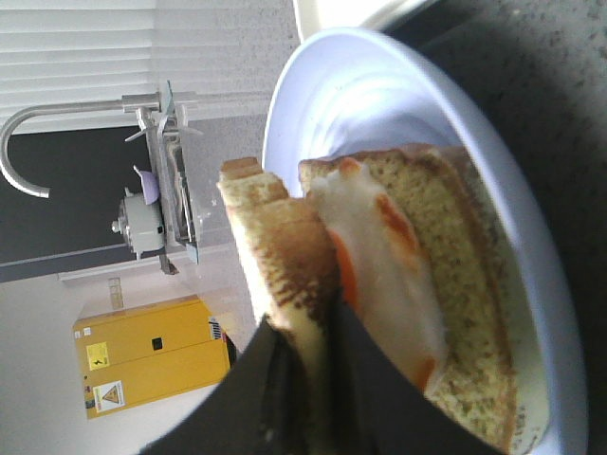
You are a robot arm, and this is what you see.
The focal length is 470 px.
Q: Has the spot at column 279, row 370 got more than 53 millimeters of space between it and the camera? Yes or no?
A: yes
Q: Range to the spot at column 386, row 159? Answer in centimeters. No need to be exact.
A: 15 centimeters
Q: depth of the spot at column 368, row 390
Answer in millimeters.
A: 77 millimeters
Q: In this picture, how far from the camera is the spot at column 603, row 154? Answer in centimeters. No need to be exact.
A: 12 centimeters
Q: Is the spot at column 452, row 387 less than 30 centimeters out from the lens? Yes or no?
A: yes
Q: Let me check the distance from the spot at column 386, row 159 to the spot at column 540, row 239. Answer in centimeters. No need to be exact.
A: 6 centimeters
